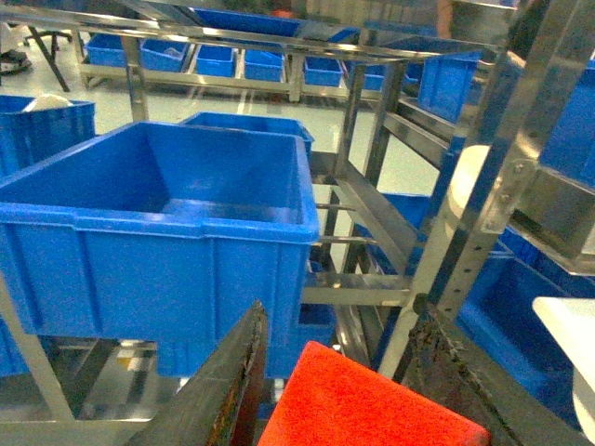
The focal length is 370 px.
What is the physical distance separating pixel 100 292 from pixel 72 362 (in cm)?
58.4

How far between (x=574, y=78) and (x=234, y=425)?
58.3cm

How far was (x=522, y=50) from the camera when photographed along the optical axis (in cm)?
42.5

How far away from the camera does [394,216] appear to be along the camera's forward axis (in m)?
0.824

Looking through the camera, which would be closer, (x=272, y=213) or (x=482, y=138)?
(x=482, y=138)

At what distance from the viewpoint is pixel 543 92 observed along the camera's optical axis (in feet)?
1.572

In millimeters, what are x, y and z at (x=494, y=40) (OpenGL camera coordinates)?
(208, 212, -411)

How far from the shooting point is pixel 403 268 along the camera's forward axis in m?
0.700

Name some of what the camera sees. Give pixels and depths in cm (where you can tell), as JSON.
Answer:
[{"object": "large blue bin", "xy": [158, 215]}, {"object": "magnetic block", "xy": [363, 404], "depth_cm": 7.0}]

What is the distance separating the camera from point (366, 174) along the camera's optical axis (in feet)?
4.098

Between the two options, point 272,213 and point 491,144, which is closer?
point 491,144

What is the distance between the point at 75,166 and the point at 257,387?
0.564 meters

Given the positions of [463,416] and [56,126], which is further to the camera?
[56,126]

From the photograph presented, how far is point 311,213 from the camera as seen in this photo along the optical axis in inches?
16.35

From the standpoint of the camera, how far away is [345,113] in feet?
3.834

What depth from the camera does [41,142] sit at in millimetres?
868

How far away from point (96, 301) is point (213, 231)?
0.549ft

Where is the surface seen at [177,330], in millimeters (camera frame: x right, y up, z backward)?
(-151, -116, -431)
